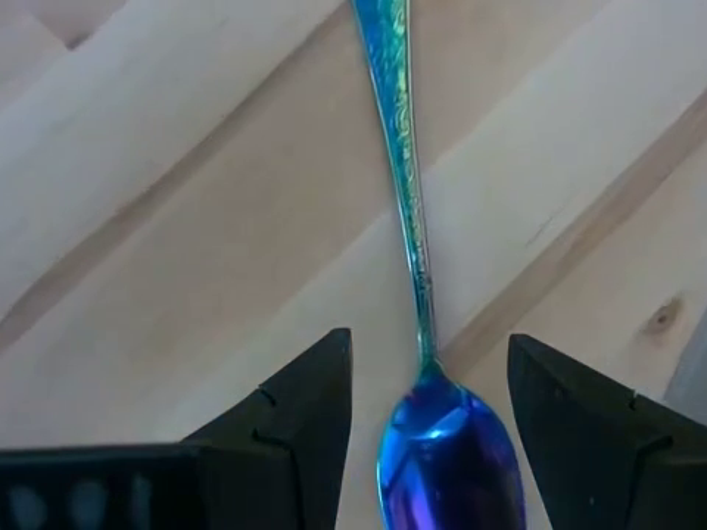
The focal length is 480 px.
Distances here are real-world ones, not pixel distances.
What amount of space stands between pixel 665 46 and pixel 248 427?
167mm

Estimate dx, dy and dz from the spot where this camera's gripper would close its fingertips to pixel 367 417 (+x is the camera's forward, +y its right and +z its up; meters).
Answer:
(0.038, -0.015, -0.027)

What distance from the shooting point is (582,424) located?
70 mm

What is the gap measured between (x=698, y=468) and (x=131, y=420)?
0.14 metres

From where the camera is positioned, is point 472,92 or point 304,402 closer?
point 304,402

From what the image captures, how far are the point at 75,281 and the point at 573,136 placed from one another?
0.15m

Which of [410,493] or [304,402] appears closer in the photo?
[304,402]

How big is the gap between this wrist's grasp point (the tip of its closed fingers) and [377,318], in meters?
0.04

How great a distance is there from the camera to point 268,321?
0.14m

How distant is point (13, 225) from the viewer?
133mm

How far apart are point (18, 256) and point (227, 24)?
0.08 m

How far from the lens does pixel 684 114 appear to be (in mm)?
147

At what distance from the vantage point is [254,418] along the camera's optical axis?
0.220ft

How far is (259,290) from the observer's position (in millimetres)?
140

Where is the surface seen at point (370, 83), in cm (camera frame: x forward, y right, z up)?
(13.8, 0.5, 5.2)

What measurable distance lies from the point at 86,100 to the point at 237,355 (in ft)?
0.26

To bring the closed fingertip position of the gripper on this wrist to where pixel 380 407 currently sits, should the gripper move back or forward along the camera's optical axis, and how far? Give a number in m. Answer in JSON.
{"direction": "forward", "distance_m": 0.038}

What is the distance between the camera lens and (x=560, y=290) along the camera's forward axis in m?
0.15

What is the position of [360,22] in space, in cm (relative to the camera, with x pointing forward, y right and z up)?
(13.6, 0.2, 6.9)

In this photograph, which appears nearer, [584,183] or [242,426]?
[242,426]

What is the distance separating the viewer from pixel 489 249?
14.5 centimetres

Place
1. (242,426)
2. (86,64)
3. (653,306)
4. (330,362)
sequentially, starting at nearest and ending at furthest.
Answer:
(242,426) < (330,362) < (86,64) < (653,306)

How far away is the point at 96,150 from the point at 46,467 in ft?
0.38

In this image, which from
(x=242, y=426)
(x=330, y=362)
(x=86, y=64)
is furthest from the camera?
(x=86, y=64)

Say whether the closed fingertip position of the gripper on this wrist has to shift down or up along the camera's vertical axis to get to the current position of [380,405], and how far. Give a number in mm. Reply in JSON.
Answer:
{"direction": "down", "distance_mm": 23}

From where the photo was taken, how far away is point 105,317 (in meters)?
0.14

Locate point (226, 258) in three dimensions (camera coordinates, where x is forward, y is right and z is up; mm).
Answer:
(138, -36, 2)
